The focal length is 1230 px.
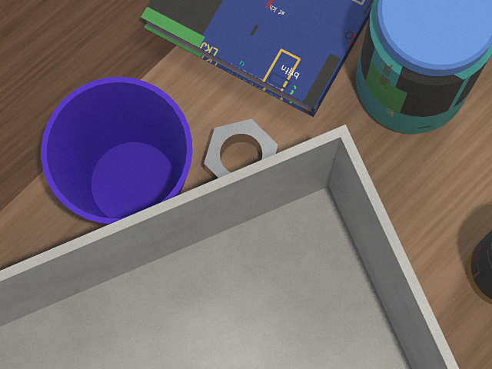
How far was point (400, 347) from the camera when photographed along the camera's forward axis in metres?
0.706

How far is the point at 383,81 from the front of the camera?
0.662 meters

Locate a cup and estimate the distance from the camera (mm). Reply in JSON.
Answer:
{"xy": [116, 149], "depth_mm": 732}

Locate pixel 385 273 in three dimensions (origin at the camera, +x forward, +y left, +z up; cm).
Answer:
(65.3, -7.4, -4.7)

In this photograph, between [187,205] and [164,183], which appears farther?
[164,183]

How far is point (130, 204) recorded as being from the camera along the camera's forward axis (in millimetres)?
725

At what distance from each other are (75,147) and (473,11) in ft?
0.761

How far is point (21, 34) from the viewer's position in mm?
754

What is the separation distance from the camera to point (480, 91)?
0.741 metres

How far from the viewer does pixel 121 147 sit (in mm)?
733

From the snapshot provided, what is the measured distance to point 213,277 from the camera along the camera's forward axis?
716 millimetres

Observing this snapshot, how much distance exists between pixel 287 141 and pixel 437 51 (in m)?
0.145

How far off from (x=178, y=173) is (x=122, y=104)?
0.172 feet

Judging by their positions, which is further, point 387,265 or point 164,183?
point 164,183

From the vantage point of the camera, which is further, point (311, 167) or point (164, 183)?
point (164, 183)

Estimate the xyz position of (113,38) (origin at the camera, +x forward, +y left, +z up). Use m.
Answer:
(0.752, 0.081, 0.089)

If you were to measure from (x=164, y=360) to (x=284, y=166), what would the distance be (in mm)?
154

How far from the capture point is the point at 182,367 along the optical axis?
0.706m
